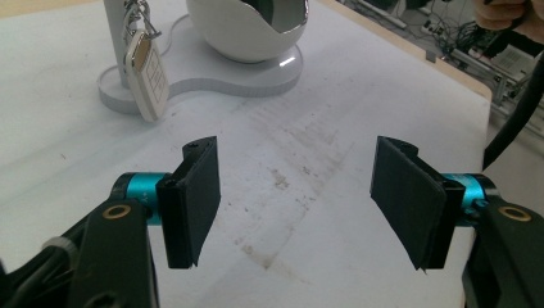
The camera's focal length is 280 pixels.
Lengthwise, the key fob at (x=146, y=76) comes in at around seven centimetres.
The key fob at (x=146, y=76) appears at a camera distance of twenty-two centimetres.
